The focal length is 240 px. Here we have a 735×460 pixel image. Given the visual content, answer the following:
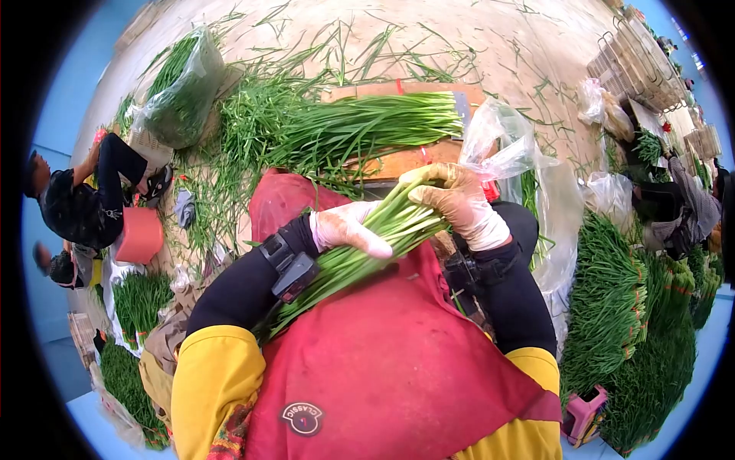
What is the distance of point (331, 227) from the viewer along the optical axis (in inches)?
11.90

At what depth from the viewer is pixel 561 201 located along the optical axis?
2.028ft

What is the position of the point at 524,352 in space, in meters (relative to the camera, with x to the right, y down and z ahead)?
(0.183, 0.157, 0.233)

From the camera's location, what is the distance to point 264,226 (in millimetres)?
412

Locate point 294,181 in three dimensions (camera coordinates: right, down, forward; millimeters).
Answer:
(-183, -102, 459)

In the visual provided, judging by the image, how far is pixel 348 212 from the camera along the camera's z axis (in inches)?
12.47

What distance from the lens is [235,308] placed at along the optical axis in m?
0.255

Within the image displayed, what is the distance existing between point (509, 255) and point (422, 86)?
58.2 cm

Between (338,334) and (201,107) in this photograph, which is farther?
(201,107)

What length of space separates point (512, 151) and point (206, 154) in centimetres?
127.6

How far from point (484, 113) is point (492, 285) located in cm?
50.4

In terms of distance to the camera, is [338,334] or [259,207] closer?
[338,334]

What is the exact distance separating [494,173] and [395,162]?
251 millimetres

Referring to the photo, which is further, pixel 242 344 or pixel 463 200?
pixel 463 200

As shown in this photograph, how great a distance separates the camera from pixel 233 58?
936mm

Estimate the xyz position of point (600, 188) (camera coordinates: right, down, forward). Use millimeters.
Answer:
(1058, -204, 756)

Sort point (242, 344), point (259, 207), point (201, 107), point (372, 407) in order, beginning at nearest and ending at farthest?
point (372, 407) → point (242, 344) → point (259, 207) → point (201, 107)

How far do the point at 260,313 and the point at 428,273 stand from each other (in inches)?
10.60

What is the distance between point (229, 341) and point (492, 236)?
33.3 cm

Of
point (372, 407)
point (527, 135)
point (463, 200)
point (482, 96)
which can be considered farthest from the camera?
point (482, 96)

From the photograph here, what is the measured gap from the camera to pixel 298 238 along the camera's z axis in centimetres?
30.4

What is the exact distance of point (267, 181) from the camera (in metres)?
0.433

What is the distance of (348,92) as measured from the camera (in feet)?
2.004
